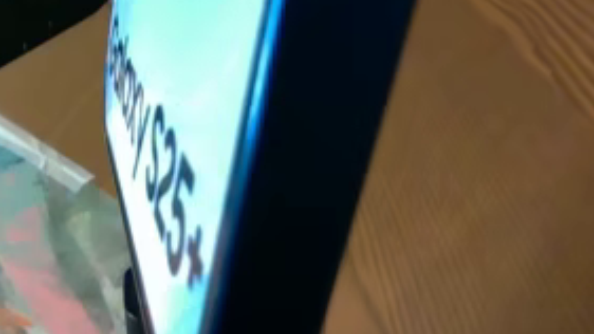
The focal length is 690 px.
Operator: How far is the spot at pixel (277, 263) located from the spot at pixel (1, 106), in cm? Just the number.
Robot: 84.5
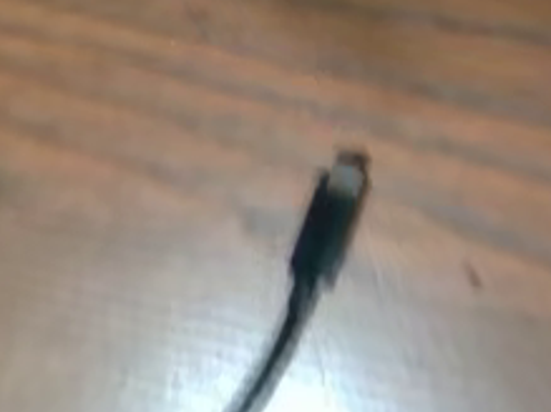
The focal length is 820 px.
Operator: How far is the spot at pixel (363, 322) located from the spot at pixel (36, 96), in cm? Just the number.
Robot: 10.2
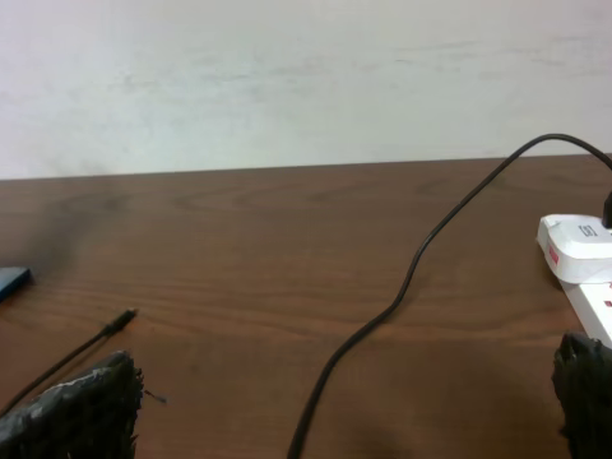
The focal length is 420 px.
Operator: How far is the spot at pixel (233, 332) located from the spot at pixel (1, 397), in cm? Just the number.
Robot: 17.7
